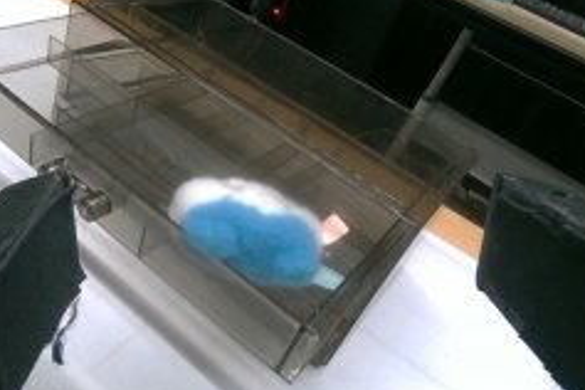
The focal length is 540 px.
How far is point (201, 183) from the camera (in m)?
0.215
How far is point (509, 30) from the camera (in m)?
0.985
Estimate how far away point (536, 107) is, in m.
1.514
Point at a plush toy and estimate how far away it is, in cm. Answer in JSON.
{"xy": [245, 225], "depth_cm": 19.6}
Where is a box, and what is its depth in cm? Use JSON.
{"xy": [151, 87], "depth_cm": 29.3}
